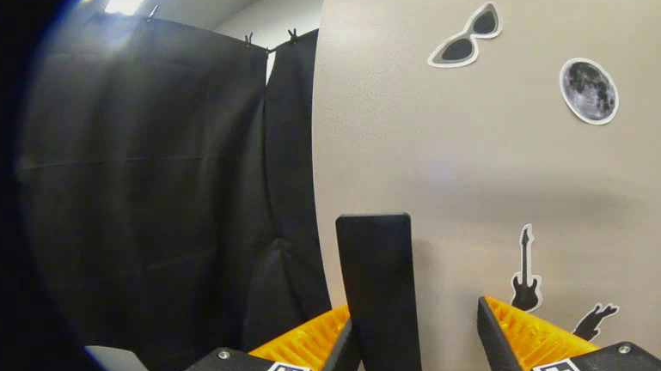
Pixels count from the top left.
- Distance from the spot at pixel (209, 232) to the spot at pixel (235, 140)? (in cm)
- Roughly 37.1 cm.
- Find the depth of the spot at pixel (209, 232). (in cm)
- Roughly 88.1 cm.
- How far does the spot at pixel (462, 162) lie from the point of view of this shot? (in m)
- Roughly 0.128 m.
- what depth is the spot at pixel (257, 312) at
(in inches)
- Roughly 37.1 in.
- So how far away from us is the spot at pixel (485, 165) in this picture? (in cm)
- Roughly 12.2 cm.
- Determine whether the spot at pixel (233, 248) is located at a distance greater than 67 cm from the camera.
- Yes.
